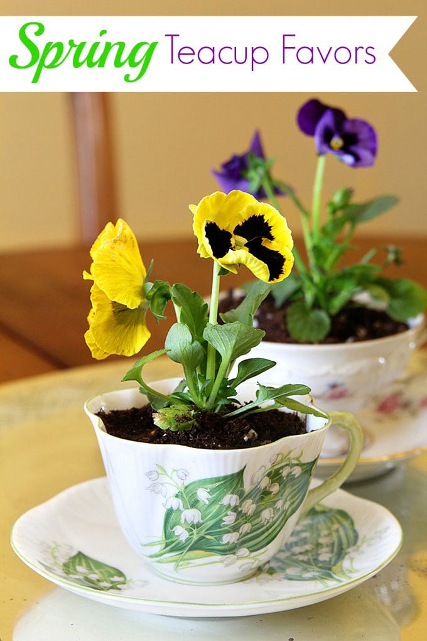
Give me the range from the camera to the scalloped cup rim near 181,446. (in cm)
42.4 cm

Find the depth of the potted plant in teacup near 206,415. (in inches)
17.3 in

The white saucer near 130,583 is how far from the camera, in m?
0.448 m

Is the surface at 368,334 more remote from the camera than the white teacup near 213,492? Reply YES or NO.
YES

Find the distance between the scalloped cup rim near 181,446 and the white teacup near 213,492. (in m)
0.021 m

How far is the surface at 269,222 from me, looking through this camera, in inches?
16.8 in

